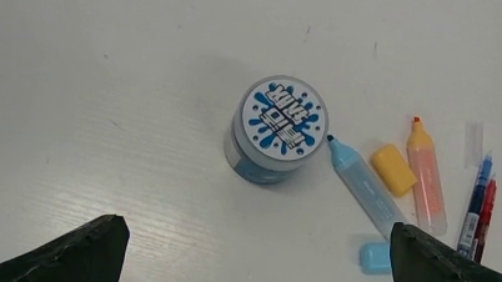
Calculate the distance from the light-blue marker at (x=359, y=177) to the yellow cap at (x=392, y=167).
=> 3.0 cm
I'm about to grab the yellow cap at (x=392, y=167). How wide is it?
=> 2.6 cm
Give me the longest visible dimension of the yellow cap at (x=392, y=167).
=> 4.2 cm
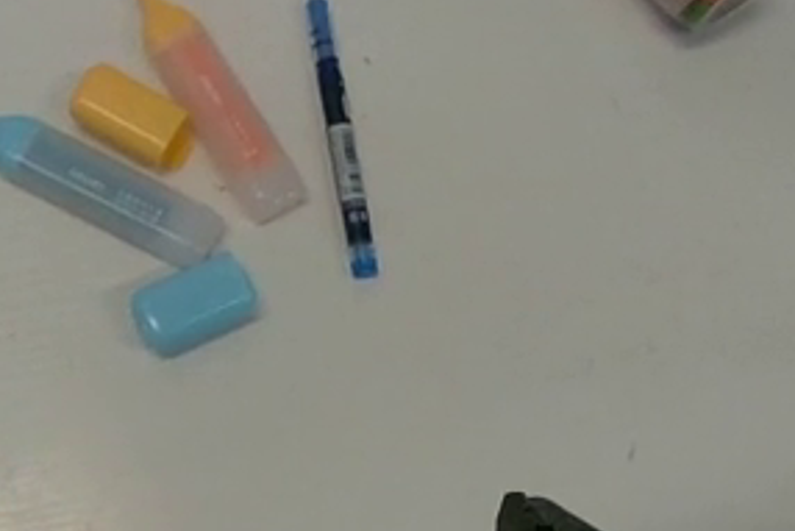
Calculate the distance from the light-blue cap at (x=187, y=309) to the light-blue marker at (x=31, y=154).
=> 7.9 cm
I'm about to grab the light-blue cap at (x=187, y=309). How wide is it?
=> 2.5 cm
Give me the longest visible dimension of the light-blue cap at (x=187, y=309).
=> 4.2 cm
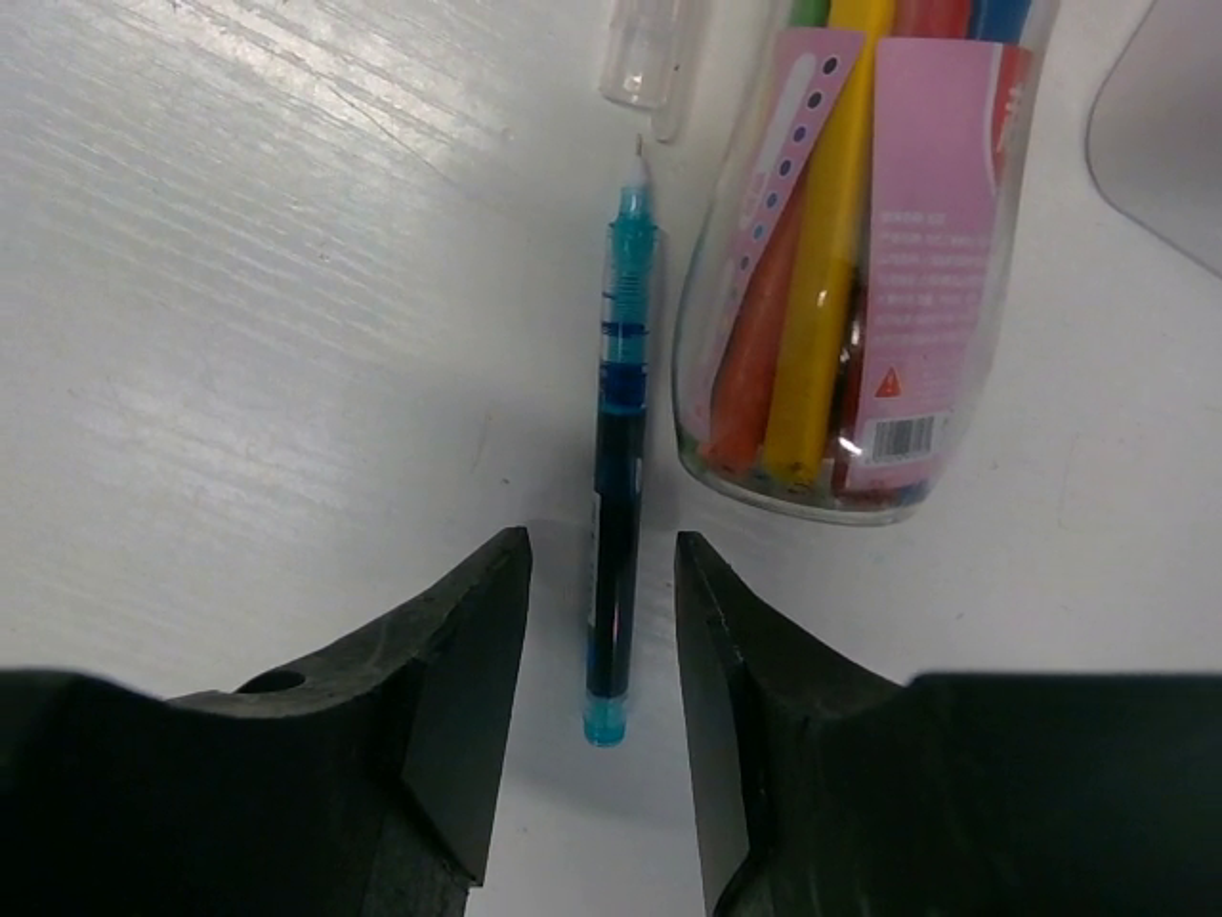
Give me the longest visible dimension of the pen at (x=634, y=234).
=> 12.3 cm
